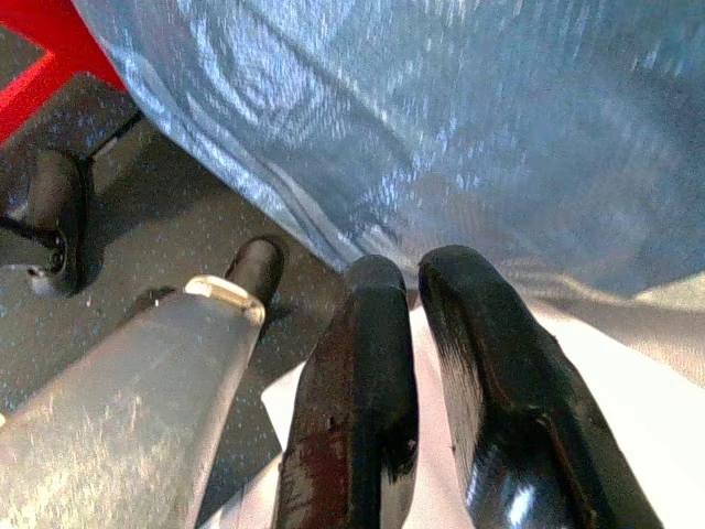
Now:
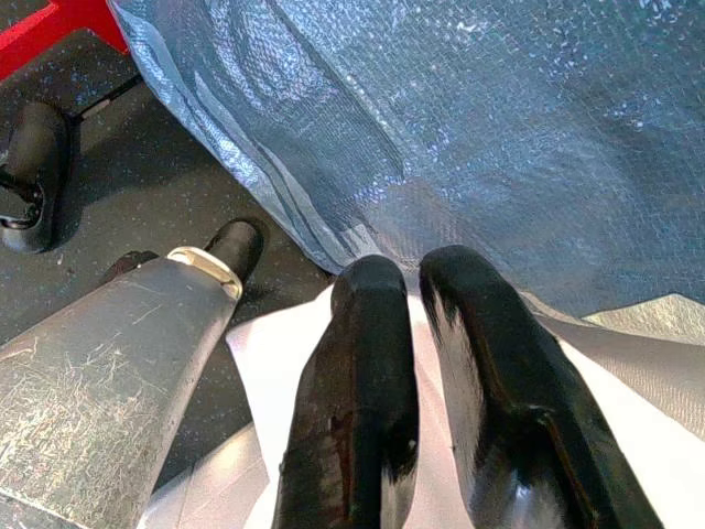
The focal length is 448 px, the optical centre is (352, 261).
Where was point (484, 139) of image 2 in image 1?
[495, 115]
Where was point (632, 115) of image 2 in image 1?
[667, 59]
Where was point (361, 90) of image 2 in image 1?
[355, 84]
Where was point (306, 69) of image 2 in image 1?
[295, 70]
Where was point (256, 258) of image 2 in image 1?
[278, 275]
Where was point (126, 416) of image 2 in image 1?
[151, 468]
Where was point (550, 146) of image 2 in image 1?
[571, 110]
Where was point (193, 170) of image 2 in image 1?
[205, 195]
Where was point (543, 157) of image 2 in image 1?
[565, 124]
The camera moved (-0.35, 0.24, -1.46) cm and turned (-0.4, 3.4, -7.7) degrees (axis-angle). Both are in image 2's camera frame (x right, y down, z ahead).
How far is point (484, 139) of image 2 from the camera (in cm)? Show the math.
Same point in image 1: (495, 115)
Lens distortion: small
Corrected for the turn = (495, 115) rotated by (0.4, -3.4, 7.7) degrees = (485, 133)
Disparity in y = 133 − 139 = -6 px, too small to triangulate
Depth by eye ≈ 15.6 cm
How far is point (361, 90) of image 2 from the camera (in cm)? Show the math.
Same point in image 1: (355, 84)
Lens distortion: small
Corrected for the turn = (355, 84) rotated by (0.4, -3.4, 7.7) degrees = (352, 81)
Disparity in x = 352 − 361 = -9 px, too small to triangulate
Depth by eye ≈ 17.3 cm
